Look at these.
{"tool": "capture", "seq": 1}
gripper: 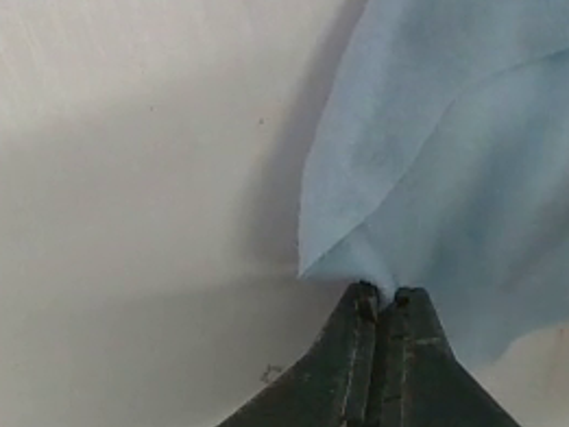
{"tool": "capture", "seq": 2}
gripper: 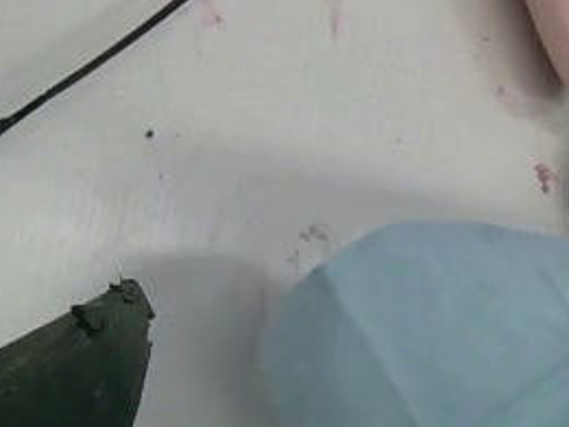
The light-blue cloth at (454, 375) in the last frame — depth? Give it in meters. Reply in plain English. Around 0.232 m.
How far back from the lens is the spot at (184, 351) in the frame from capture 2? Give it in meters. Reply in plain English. Somewhere near 0.292 m.
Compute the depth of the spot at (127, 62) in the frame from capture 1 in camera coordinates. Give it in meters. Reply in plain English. About 0.125 m.
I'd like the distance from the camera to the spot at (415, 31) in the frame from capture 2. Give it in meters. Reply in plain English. Approximately 0.366 m.
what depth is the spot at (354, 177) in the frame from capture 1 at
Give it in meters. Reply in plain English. Estimated at 0.135 m.
